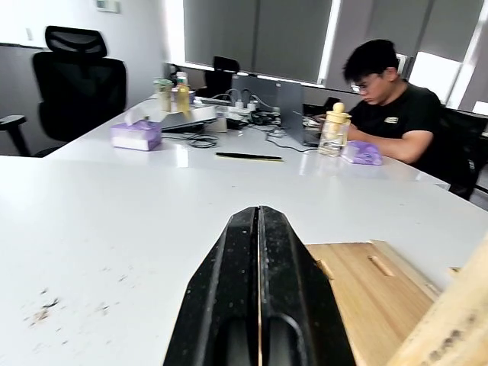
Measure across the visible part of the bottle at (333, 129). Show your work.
Real size ≈ 8.7 cm
Edge pixels: (323, 127), (347, 132)
Apparent size = √((347 − 323)² + (132 − 127)²) = 25 px
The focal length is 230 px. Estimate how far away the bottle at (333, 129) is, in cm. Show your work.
Distance = focal length × real size ÷ apparent size = 230 × 8.7 ÷ 25 = 80.0 cm
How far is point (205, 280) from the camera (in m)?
0.06
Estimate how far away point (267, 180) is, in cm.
58.3
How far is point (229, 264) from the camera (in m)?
0.06
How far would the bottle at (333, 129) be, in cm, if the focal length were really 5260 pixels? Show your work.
Distance = focal length × real size ÷ apparent size = 5260 × 8.7 ÷ 25 = 1830.5 cm
